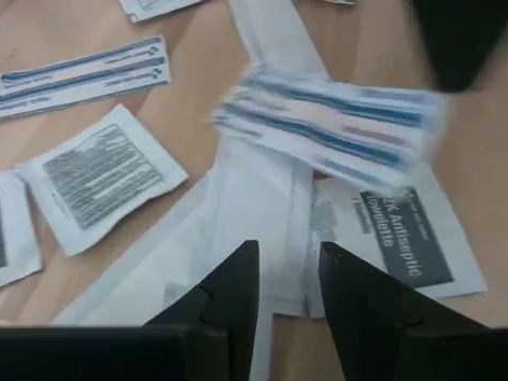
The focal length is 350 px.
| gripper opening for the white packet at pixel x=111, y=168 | 53 millimeters. |
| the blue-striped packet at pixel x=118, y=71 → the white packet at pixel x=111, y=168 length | 60 millimeters. |
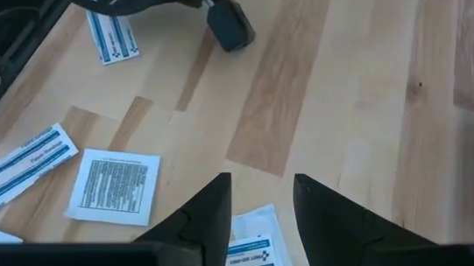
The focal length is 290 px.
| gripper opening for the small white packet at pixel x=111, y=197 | 55 millimeters. |
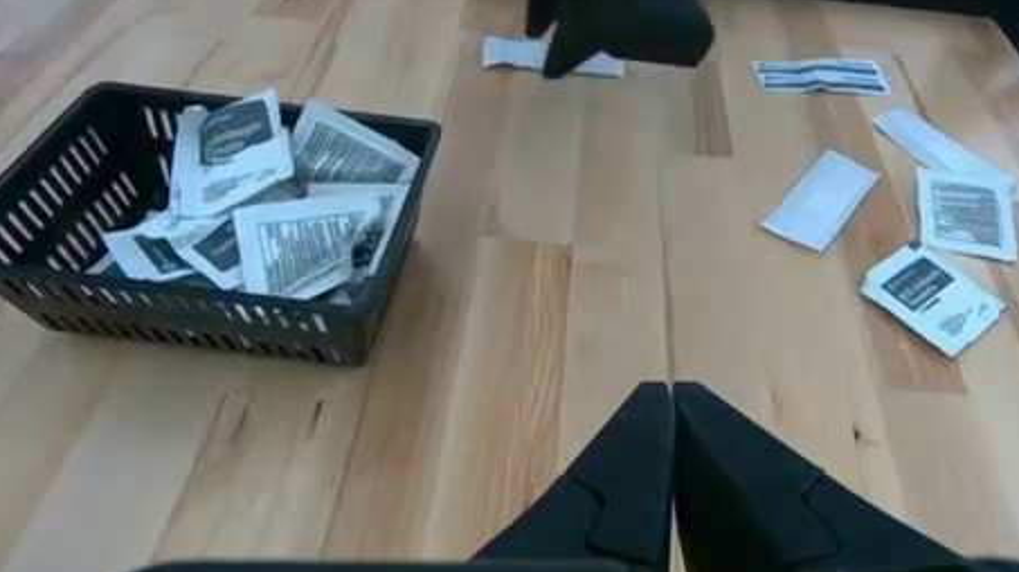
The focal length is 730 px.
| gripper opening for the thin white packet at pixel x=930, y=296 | 56 millimeters. |
